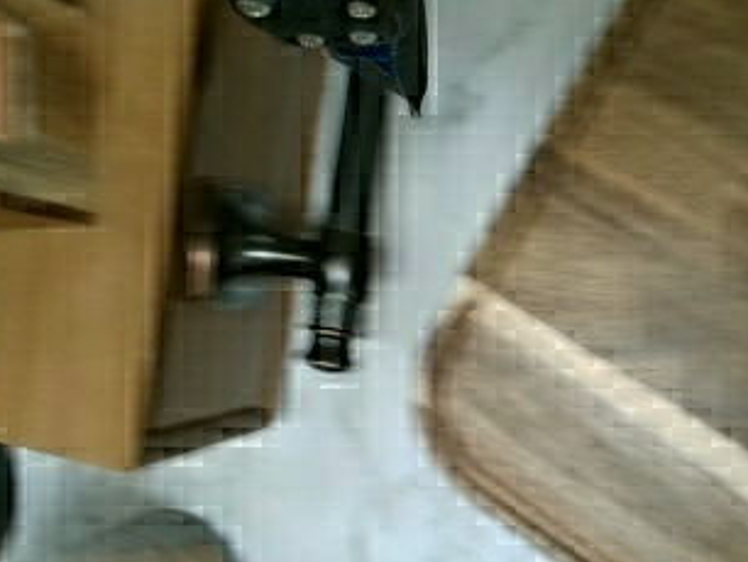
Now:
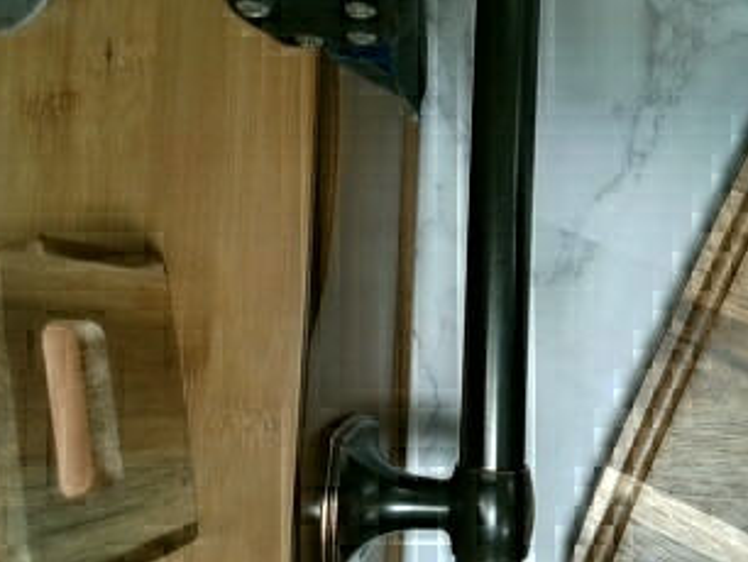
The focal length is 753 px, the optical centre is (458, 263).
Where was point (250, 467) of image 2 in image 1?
[137, 174]
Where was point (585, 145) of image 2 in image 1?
[482, 12]
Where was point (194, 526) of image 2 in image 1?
[88, 213]
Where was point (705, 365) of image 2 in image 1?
[549, 201]
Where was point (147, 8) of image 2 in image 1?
out of view
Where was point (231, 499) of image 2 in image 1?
[119, 197]
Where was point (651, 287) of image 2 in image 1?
[519, 137]
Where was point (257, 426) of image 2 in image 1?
[146, 143]
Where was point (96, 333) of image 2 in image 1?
[23, 33]
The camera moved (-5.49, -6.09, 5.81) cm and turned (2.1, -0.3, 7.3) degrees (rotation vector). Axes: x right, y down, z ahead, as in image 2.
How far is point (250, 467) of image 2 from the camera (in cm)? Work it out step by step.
Match in image 1: (137, 174)
Lens distortion: small
Without the rotation = (137, 174) rotated by (-2.1, 0.3, -7.3) degrees = (136, 243)
Disparity in y = 243 − 467 = -224 px
Pixels from centre = 243 − 263 = -20 px
Depth = (focal length × move down − pixels from centre × move ahead) ÷ disparity = (753 × (-6.09) − (-20) × 5.81) ÷ (-224) = (-4585.77 − (-116.2)) ÷ (-224) = -4469.57 ÷ (-224) = 20.0 cm
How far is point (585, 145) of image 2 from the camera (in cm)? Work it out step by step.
Match in image 1: (482, 12)
Lens distortion: small
Without the rotation = (482, 12) rotated by (-2.1, 0.3, -7.3) degrees = (456, 41)
Disparity in x = 456 − 585 = -129 px
Pixels from centre = 456 − 458 = -2 px
Depth = (focal length × move right − pixels from centre × move ahead) ÷ disparity = (753 × (-5.49) − (-2) × 5.81) ÷ (-129) = (-4133.97 − (-11.62)) ÷ (-129) = -4122.35 ÷ (-129) = 32.0 cm
